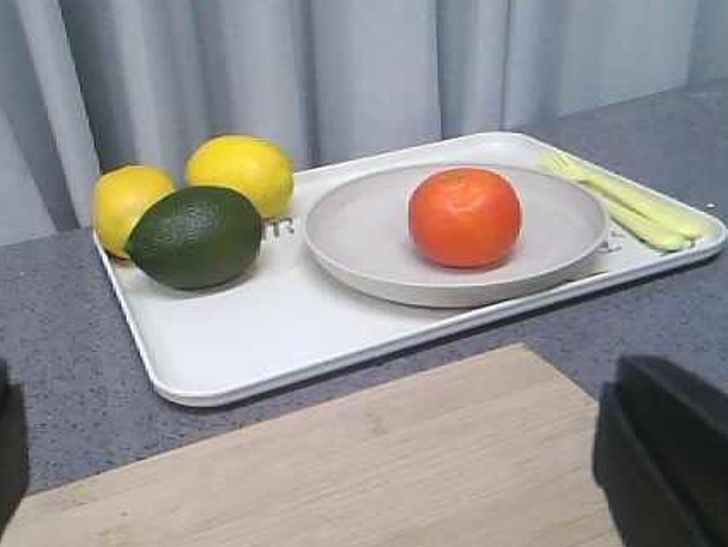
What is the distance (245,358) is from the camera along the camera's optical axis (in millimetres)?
462

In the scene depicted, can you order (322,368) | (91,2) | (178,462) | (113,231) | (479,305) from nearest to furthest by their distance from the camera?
(178,462), (322,368), (479,305), (113,231), (91,2)

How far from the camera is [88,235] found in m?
0.627

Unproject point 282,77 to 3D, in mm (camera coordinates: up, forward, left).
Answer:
(161, 677, 66)

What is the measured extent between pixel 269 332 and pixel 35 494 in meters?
0.164

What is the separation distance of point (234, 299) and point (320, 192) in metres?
0.177

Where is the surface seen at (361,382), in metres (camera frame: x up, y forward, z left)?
(-0.056, 0.442, 0.002)

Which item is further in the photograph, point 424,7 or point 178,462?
point 424,7

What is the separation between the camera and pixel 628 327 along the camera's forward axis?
477 mm

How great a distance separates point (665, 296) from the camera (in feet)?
1.651

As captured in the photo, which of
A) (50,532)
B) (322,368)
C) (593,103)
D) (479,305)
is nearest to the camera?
(50,532)

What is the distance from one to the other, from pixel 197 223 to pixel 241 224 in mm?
28

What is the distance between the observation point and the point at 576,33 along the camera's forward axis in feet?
2.680

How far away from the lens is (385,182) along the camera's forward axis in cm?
64.1

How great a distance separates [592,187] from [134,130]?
35.8 centimetres

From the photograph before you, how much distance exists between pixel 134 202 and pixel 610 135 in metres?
0.438

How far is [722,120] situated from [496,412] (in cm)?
50.7

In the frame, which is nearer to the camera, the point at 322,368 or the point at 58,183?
the point at 322,368

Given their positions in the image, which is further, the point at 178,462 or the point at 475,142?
the point at 475,142

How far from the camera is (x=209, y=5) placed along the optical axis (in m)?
0.656

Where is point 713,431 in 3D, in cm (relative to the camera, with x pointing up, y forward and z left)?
(-1.4, 8.1, -3.2)

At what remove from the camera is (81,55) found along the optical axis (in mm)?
609

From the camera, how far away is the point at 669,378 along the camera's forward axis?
0.091 metres
